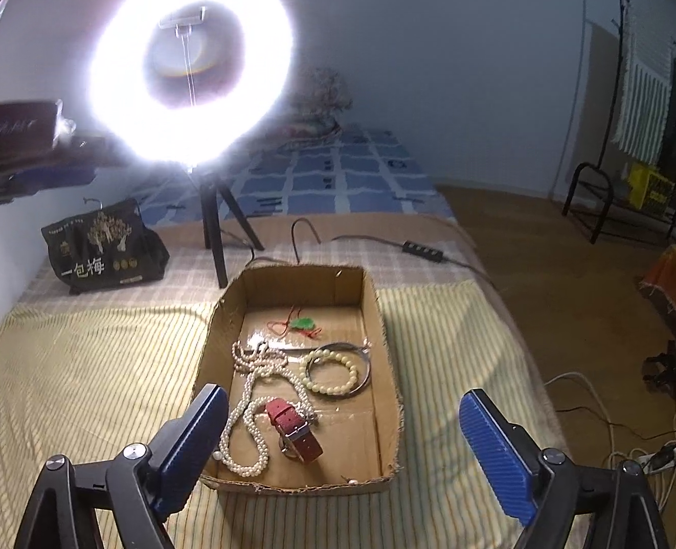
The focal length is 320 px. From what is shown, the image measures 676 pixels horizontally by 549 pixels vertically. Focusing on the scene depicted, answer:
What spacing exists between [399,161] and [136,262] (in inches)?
34.84

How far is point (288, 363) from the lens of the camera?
13.53 inches

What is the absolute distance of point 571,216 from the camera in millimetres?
1525

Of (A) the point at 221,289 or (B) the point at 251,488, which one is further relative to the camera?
(A) the point at 221,289

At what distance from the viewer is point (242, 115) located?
1.193ft

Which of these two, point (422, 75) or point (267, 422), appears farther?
point (422, 75)

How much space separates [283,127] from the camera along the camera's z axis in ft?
3.529

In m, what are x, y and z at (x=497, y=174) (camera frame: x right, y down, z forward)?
(0.967, -0.631, 1.682)

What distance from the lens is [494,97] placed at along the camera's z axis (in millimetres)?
1394

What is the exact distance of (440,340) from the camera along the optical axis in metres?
0.367

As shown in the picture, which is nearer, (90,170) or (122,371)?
(90,170)

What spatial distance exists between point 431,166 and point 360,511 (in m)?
1.760

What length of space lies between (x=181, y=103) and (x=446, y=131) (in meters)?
1.554

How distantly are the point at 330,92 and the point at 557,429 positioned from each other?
1119 millimetres

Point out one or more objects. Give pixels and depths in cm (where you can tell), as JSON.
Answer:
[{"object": "pearl necklace", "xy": [257, 405]}, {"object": "green pendant", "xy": [303, 324], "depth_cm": 38.1}, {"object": "thin metal bangle", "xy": [365, 357]}, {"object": "tiny loose pearl", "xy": [353, 480]}, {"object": "red watch", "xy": [295, 428], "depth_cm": 22.3}, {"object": "bead bracelet", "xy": [334, 371]}]

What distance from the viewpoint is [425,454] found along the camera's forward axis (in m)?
0.257

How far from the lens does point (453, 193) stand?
5.412 feet

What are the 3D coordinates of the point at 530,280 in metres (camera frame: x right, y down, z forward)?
(0.724, 0.010, 1.034)
